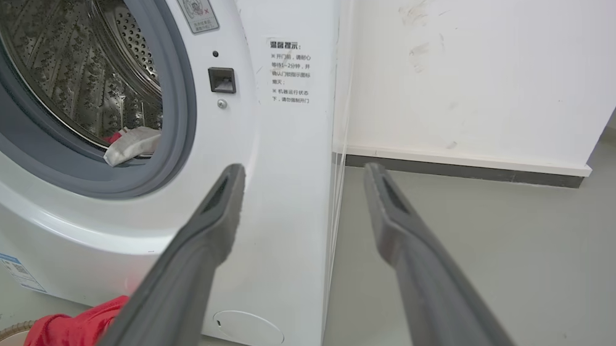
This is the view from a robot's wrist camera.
Prompt: I want the one farther from the camera, the spot at pixel x=223, y=274 or the spot at pixel x=192, y=264. Answer in a sentence.
Response: I'd go with the spot at pixel x=223, y=274.

Prompt: Is the spot at pixel x=63, y=273 nearer to the point the photo was taken from than the spot at pixel x=195, y=171?
Response: no

Prompt: The spot at pixel x=266, y=253 and the spot at pixel x=546, y=100: which of them is farther from the lens? Answer in a sentence.
Response: I'd go with the spot at pixel x=546, y=100.

Prompt: Work out how far the spot at pixel x=12, y=258 is from the camera's viewpoint. Answer in a sentence.
Response: I'd estimate 20.2 in.

Prompt: Measure the straight-line distance from the spot at pixel x=63, y=273 to the spot at pixel x=266, y=253. Tell me briefly.
Response: Close to 15.8 in.

